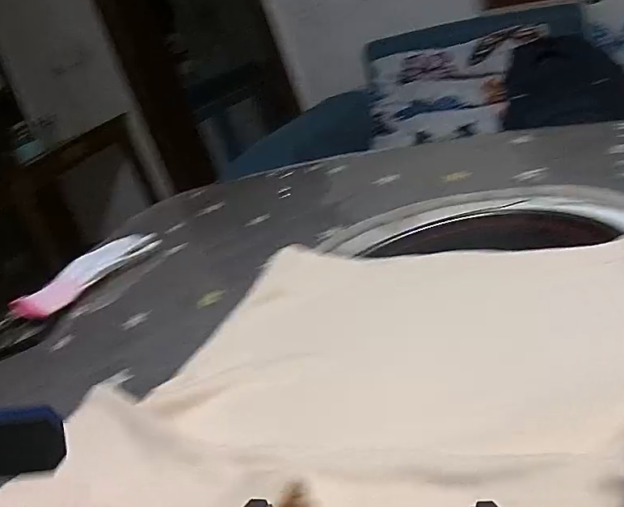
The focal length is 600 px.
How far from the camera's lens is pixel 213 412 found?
1.042 ft

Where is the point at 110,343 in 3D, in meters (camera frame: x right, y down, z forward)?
(-0.172, 0.071, 0.485)

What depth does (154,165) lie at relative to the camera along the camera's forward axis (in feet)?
9.69

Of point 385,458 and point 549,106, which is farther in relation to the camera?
point 549,106

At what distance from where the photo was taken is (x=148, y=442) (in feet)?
0.92

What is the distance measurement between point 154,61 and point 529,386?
2.98 meters

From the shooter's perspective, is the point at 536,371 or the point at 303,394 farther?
the point at 303,394

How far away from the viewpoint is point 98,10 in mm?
2655

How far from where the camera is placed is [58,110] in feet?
10.04

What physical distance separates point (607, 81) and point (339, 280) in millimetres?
1354

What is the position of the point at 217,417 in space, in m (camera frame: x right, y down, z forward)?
(-0.052, 0.087, 0.312)

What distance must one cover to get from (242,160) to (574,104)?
2.988 feet

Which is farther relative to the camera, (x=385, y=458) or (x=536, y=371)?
(x=536, y=371)

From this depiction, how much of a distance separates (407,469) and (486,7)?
2.25 meters

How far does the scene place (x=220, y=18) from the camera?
4040 millimetres

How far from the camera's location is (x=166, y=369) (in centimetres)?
40.2

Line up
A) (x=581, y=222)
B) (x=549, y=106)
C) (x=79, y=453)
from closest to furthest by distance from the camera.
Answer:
(x=79, y=453)
(x=581, y=222)
(x=549, y=106)

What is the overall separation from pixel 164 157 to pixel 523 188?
2.64 metres

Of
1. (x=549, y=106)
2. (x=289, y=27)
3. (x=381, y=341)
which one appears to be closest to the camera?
(x=381, y=341)

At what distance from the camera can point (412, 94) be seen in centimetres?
192.6

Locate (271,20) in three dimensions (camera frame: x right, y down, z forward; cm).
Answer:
(-17.7, -96.2, 233.3)

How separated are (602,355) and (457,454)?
8.8cm

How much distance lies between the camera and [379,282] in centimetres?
39.7
